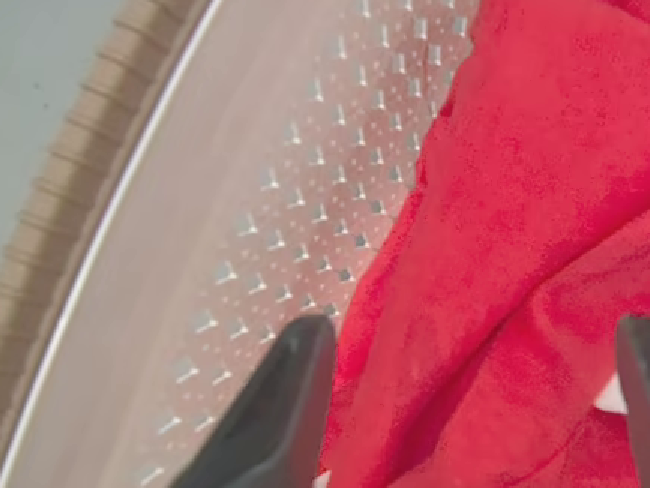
closer one (the surface at (72,380), the surface at (303,242)): the surface at (72,380)
closer one (the surface at (98,8), the surface at (177,200)): the surface at (177,200)
camera depth of the surface at (562,335): 15.1 centimetres
the surface at (583,295) z distance from camera: 15.3 centimetres
the surface at (553,123) observed depth: 17.0 centimetres
the surface at (553,123) ↔ the surface at (562,335) distance: 5.3 centimetres
